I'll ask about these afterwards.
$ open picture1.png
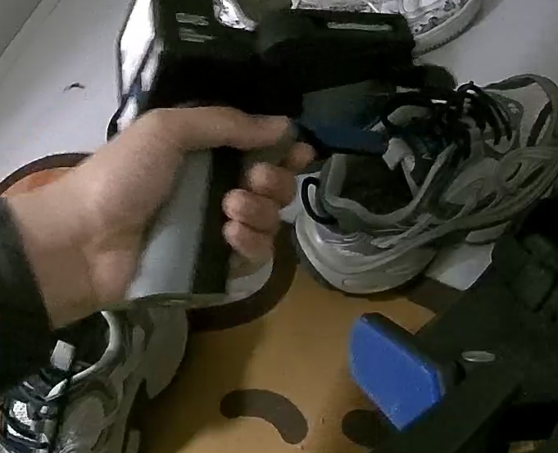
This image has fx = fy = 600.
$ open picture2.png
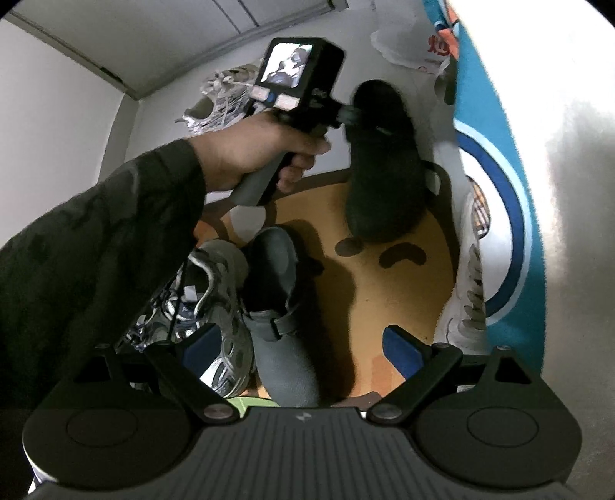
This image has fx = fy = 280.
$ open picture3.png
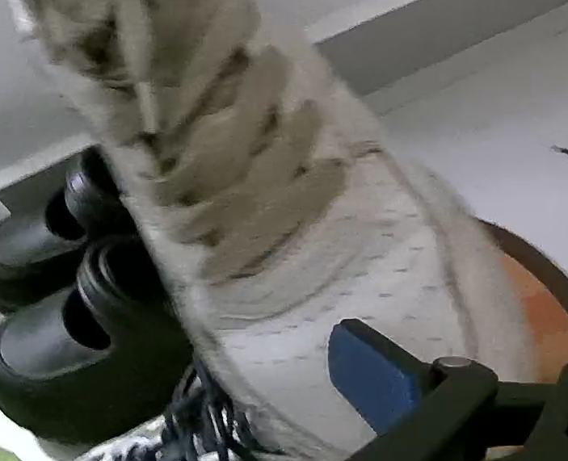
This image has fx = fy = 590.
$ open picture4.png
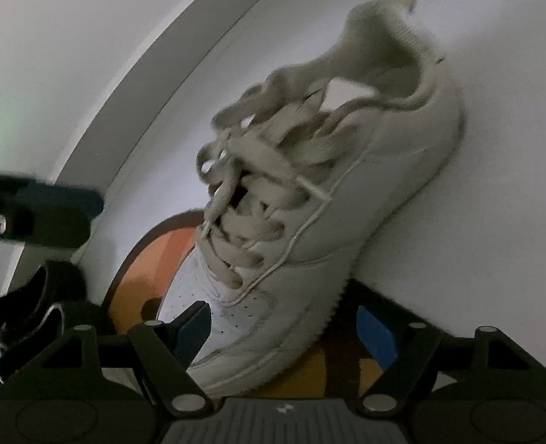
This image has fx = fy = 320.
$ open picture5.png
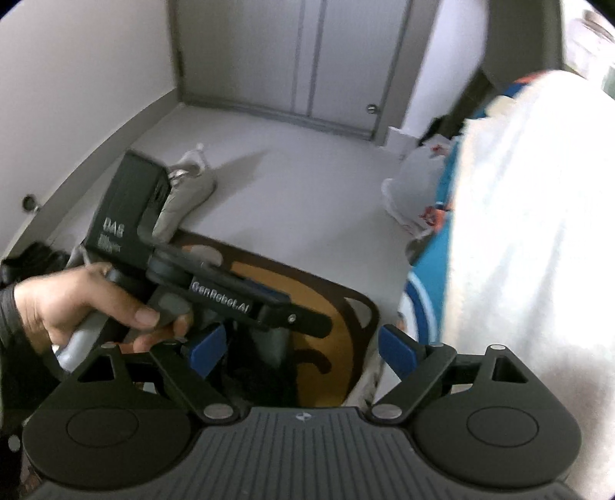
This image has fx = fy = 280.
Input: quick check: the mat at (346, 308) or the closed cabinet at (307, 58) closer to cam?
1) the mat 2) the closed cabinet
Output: 1
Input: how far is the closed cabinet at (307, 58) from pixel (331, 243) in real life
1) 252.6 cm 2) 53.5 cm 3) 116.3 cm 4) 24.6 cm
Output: 2
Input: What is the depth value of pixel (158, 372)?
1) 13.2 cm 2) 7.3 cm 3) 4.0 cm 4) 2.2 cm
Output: 2
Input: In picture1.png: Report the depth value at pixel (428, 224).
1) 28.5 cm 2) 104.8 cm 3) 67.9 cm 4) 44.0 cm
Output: 4
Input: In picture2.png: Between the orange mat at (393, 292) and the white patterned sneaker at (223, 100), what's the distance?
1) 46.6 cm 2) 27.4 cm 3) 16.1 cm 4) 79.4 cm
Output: 1
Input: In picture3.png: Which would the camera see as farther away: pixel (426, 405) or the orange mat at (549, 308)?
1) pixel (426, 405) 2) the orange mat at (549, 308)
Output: 2
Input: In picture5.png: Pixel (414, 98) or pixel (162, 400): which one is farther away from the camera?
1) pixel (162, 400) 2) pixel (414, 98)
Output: 2
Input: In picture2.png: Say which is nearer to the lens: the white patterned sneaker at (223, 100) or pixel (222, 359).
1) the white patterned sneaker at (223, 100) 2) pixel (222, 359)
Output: 2
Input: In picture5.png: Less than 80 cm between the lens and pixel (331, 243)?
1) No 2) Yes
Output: 2
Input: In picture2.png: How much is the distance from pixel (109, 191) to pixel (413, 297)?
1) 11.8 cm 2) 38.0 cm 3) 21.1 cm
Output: 2
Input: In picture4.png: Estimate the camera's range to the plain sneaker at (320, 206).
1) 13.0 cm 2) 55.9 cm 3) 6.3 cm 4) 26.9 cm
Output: 1
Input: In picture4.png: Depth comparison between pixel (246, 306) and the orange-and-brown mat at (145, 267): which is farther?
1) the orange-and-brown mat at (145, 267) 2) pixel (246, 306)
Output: 1
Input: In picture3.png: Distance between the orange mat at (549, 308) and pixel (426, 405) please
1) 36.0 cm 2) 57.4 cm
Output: 1
